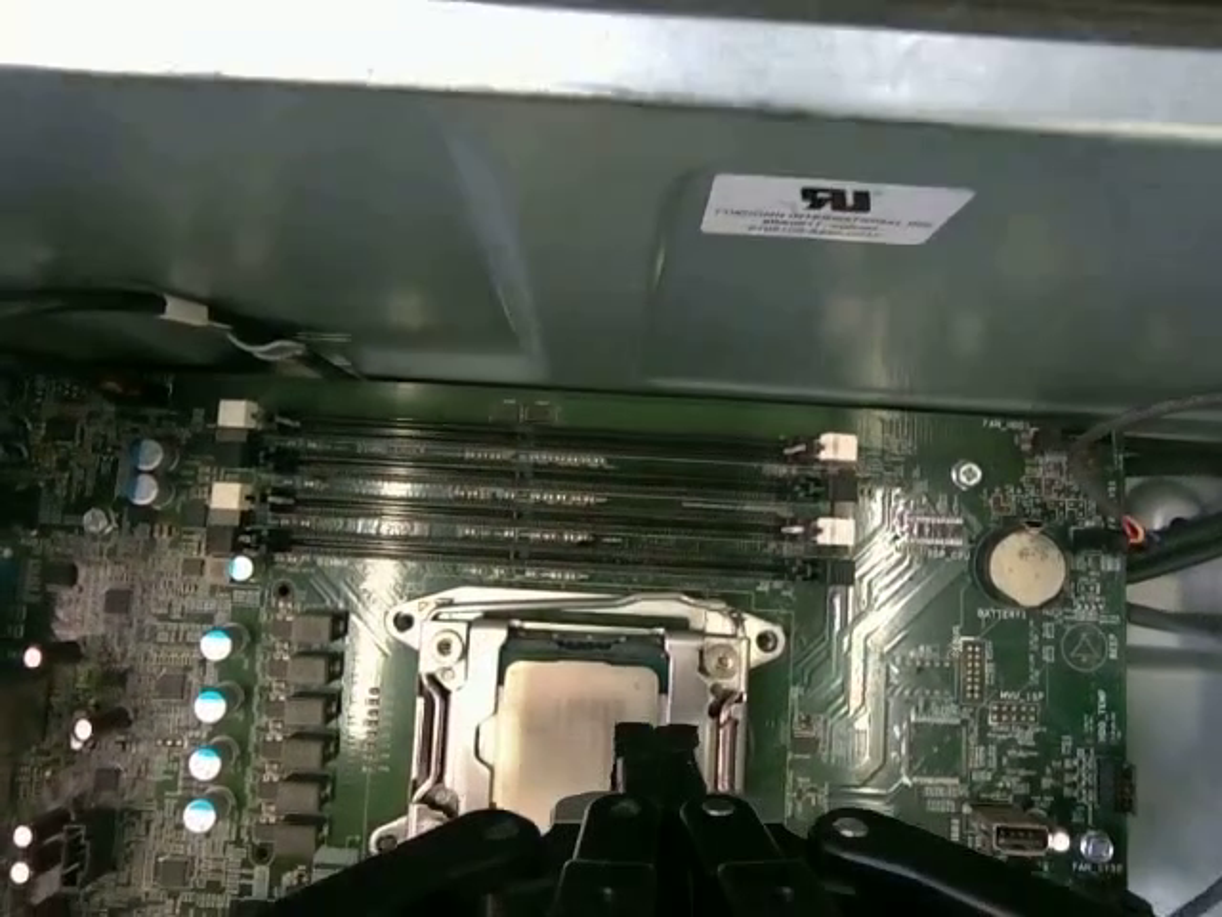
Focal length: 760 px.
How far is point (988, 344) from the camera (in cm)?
14.7
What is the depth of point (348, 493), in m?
0.20
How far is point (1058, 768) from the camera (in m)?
0.20
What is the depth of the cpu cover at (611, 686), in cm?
19.2
